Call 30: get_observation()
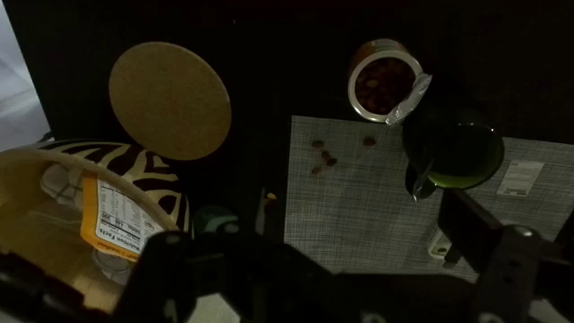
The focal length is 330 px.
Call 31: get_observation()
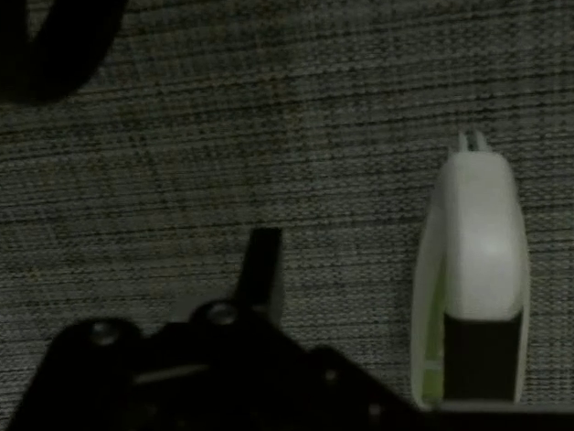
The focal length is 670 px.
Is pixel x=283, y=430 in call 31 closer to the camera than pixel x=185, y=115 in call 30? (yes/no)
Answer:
yes
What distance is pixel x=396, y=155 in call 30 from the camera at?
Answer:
49.5 cm
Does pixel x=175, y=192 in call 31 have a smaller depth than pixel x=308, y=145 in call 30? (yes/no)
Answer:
yes
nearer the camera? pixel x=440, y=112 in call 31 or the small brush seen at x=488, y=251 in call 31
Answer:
the small brush seen at x=488, y=251 in call 31
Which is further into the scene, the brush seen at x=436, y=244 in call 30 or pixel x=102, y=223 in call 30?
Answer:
the brush seen at x=436, y=244 in call 30
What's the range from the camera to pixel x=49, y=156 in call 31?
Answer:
24.6 cm
